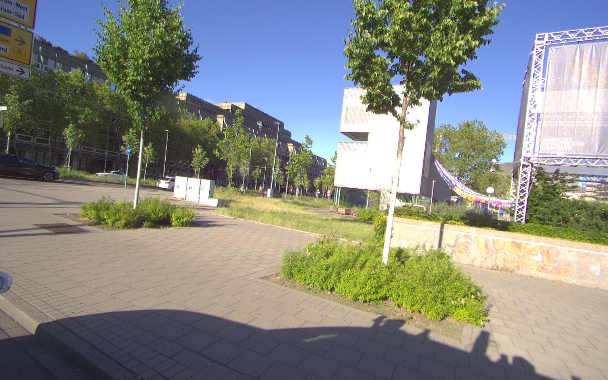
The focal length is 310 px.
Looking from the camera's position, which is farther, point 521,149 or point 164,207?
point 521,149

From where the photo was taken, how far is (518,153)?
1555 centimetres

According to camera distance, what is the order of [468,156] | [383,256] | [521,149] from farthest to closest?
1. [468,156]
2. [521,149]
3. [383,256]

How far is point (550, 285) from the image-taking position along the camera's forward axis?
6.67 meters

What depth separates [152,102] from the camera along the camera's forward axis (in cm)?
898

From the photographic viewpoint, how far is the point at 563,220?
12.6 metres

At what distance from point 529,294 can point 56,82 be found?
217 feet

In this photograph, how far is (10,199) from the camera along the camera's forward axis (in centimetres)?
1091

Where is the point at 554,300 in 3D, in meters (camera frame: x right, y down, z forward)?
(4.38, 1.72, 5.49)

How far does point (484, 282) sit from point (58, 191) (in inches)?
757

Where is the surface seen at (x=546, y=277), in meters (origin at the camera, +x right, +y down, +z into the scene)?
(5.53, 1.74, 7.19)

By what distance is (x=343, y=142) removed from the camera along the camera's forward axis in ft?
117

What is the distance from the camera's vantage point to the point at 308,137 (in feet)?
124

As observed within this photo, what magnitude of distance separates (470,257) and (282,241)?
4814 mm

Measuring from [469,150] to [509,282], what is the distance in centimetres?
6678

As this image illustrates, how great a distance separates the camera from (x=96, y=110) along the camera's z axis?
2050 inches

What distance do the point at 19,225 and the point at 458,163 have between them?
70.5m

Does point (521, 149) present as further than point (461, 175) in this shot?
No

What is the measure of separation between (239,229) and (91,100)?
190 feet

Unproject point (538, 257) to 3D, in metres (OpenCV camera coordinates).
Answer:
(5.45, 1.33, 7.30)

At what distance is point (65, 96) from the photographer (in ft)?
176

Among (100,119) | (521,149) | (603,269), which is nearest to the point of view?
(603,269)

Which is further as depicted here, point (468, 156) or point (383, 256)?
point (468, 156)
